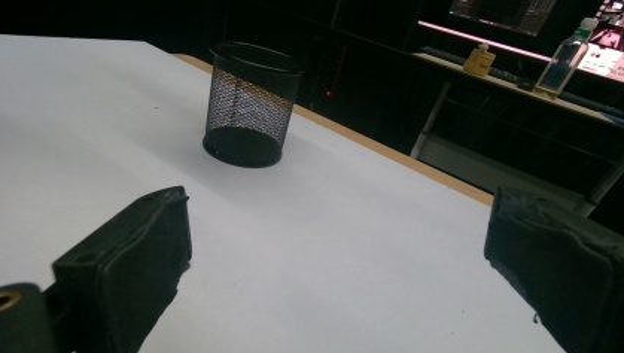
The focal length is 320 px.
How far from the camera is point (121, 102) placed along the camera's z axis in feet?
1.197

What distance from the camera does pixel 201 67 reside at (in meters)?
0.617

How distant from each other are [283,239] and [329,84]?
1742 millimetres

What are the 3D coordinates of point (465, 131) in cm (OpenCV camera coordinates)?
(76.3, -22.2, 160.9)

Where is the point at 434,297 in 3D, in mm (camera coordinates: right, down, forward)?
(87, 86, 230)

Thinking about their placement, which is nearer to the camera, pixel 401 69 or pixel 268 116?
pixel 268 116

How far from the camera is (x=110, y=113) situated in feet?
1.097

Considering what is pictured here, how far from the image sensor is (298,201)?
0.950 ft

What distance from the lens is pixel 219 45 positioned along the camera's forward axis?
0.980ft

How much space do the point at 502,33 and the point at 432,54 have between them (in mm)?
304

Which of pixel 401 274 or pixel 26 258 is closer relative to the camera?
pixel 26 258

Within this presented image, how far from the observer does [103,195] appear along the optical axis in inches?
8.93

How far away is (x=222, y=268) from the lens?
0.200 meters

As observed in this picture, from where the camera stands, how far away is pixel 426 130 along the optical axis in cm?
164.4

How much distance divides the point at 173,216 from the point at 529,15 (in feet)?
5.542

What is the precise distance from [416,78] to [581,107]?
72.0 cm

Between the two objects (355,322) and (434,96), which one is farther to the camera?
(434,96)
